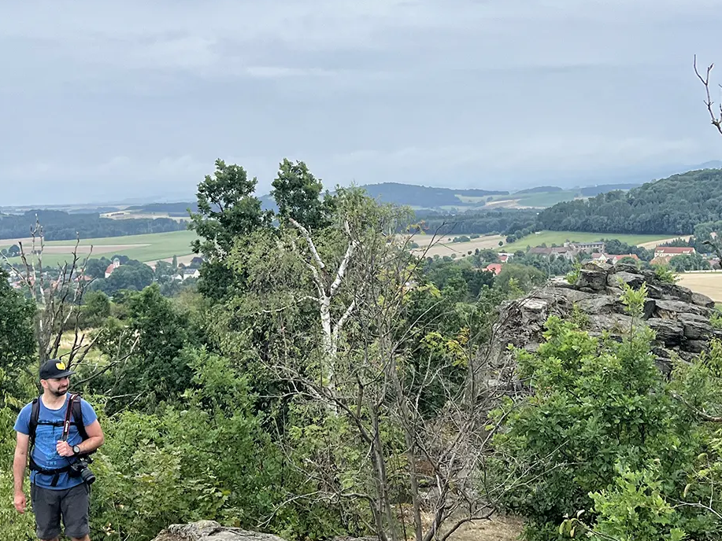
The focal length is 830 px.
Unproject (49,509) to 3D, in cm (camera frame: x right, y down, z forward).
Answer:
(-325, 250, 839)

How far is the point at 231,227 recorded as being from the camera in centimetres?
4060

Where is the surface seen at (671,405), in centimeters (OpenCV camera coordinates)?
(428, 189, 1179)

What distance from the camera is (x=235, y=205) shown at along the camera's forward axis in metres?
40.9

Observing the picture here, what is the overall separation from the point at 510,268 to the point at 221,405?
64.3 metres

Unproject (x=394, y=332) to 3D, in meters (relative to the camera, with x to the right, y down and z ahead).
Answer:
(0.50, 0.97, 12.93)

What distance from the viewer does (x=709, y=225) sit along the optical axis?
353 inches

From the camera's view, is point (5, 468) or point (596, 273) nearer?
point (5, 468)

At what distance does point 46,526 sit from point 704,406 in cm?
998

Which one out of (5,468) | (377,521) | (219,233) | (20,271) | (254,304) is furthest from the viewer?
(219,233)

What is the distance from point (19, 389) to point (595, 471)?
76.7ft

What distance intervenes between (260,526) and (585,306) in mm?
16654

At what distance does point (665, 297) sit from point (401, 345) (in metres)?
20.9

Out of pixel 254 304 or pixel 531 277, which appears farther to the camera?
pixel 531 277

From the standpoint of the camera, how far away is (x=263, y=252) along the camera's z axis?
3519 cm

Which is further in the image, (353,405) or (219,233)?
(219,233)

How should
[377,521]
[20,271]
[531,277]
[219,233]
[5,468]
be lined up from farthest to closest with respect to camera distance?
[531,277], [219,233], [20,271], [5,468], [377,521]

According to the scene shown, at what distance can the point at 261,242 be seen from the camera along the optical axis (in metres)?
35.5

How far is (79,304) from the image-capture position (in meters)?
18.1

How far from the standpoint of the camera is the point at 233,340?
2916cm

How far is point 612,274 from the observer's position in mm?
31068

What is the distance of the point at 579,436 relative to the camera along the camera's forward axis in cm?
1152

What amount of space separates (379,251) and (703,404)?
323 inches
